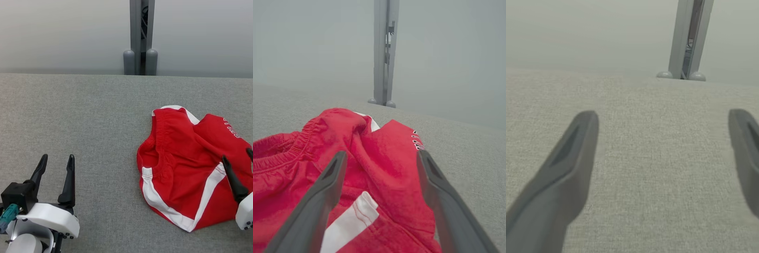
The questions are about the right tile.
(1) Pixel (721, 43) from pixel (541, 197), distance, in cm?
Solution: My estimate is 67.5 cm.
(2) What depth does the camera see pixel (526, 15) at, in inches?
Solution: The camera is 26.0 in from pixel (526, 15).
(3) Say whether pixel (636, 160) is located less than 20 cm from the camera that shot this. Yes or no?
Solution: No.
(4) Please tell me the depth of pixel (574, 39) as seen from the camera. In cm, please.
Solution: About 68.6 cm from the camera.
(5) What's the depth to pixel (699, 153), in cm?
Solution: It's 29.0 cm away.
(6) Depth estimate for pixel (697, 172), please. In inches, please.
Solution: Pixel (697, 172) sits about 10.7 in away.
